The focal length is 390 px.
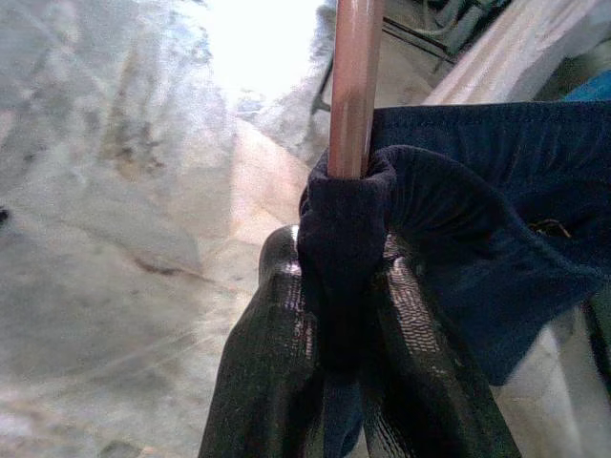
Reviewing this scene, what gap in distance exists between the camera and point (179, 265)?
0.779 metres

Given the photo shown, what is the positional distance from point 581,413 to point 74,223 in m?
1.219

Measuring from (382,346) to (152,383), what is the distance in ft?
2.307

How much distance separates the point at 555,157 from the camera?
115 mm

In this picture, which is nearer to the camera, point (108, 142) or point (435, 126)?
point (435, 126)

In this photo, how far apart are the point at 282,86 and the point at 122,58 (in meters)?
0.449

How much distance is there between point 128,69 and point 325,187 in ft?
3.719

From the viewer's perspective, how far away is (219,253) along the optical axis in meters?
0.824

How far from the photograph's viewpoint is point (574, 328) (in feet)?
3.522

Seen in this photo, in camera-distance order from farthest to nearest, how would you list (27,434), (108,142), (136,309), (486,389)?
(108,142)
(136,309)
(27,434)
(486,389)

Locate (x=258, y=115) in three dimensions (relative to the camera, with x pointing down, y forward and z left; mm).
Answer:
(-319, 1087, 147)

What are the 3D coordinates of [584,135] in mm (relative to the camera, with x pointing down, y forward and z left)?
(-29, 117, -83)

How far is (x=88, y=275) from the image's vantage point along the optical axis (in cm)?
71.1

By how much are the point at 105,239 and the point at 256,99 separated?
0.594 metres

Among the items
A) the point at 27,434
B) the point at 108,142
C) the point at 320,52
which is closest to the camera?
the point at 27,434

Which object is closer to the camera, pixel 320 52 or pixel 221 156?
pixel 221 156

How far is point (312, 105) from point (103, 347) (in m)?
0.847

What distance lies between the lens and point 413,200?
0.100 metres

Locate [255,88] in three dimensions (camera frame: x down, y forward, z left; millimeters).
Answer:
(-420, 1147, 164)

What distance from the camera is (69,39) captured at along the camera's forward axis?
0.993m

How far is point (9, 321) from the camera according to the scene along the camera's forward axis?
63.4 cm

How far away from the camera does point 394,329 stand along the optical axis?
0.061 m

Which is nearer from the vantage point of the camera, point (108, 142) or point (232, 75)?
point (108, 142)
